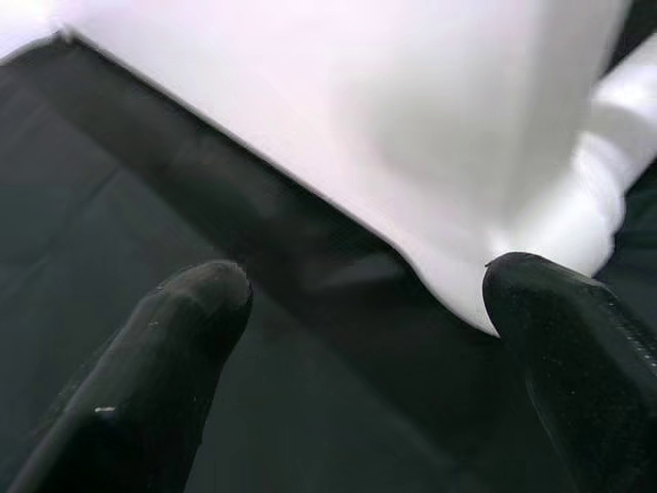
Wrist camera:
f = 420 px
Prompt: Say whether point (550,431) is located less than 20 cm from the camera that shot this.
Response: Yes.

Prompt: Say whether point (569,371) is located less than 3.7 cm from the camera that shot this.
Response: No.

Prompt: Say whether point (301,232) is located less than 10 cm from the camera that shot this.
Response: No.

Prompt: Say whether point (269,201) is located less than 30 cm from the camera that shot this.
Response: Yes.

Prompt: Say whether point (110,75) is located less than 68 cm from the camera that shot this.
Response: Yes.

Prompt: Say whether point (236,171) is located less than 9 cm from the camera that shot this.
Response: No.

